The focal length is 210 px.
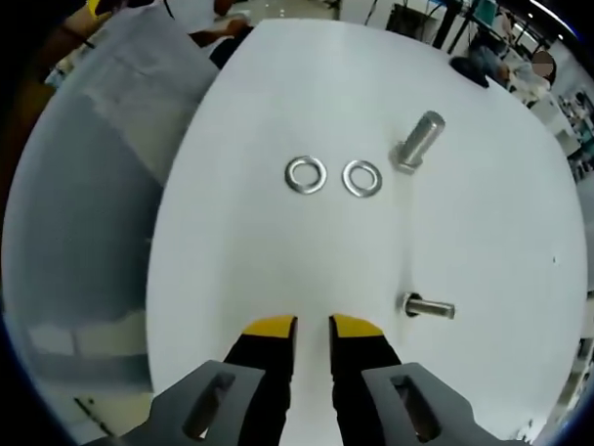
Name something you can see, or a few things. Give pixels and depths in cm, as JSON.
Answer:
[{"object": "small steel bolt", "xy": [430, 306], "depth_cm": 10.3}, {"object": "large steel bolt", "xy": [418, 141], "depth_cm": 13.6}]

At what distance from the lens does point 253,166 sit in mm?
178

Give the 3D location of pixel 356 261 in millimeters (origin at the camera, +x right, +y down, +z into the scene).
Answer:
(45, 30, 153)

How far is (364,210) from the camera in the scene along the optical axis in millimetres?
164

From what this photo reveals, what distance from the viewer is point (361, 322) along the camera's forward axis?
90mm

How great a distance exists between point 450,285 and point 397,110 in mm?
197

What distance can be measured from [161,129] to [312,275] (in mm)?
239

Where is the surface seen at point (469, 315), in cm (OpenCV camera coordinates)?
(16.6, 8.9, 13.3)

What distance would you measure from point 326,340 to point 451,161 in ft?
0.72

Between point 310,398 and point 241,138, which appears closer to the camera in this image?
point 310,398

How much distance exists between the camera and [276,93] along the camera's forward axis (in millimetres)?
205

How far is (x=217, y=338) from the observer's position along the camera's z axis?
0.14m

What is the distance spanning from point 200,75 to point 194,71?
0.47 inches

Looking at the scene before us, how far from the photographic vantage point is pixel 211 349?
0.447ft

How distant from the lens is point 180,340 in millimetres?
138

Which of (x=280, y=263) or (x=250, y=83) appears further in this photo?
(x=250, y=83)

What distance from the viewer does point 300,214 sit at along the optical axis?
16.4cm
